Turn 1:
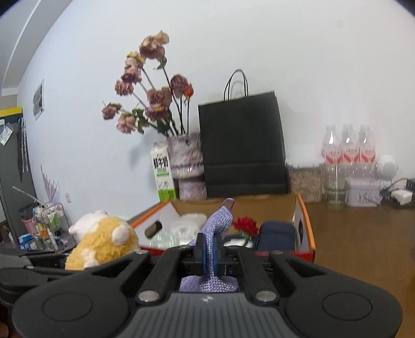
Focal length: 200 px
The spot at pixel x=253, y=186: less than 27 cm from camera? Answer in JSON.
{"estimate": false}

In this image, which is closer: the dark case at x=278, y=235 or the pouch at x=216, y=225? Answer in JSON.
{"estimate": "pouch"}

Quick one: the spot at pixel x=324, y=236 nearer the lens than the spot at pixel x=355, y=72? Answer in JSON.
{"estimate": true}

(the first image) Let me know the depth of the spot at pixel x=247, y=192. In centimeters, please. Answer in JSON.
{"estimate_cm": 60.1}

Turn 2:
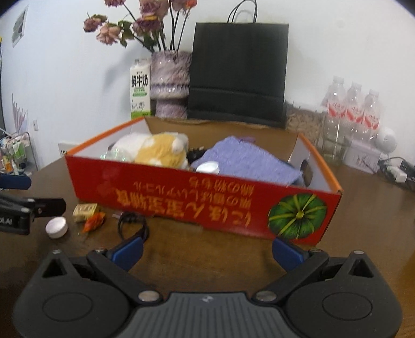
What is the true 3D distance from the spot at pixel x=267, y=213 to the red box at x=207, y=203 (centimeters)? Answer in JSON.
{"estimate_cm": 5.9}

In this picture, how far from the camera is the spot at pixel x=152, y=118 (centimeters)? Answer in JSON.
{"estimate_cm": 41.6}

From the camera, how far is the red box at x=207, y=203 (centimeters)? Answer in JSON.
{"estimate_cm": 19.2}

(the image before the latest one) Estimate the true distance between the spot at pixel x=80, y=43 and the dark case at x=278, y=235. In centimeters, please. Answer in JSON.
{"estimate_cm": 160.6}

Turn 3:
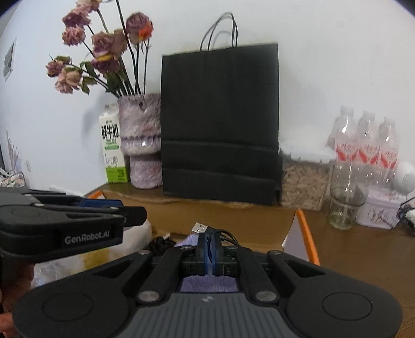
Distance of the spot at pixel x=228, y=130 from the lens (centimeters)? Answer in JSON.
{"estimate_cm": 38.7}

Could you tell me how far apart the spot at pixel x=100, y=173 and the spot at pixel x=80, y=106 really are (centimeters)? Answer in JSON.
{"estimate_cm": 29.7}

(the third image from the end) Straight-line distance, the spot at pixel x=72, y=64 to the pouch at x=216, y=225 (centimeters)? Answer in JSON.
{"estimate_cm": 159.0}

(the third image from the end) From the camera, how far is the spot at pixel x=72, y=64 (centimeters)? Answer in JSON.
{"estimate_cm": 106.4}

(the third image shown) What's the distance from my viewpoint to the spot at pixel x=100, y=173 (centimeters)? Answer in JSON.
{"estimate_cm": 73.0}

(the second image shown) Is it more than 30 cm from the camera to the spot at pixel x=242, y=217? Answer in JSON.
{"estimate": false}

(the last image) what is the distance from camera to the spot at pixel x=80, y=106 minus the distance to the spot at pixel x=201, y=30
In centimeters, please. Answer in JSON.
{"estimate_cm": 23.4}

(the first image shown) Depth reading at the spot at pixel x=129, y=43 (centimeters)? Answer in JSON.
{"estimate_cm": 81.9}

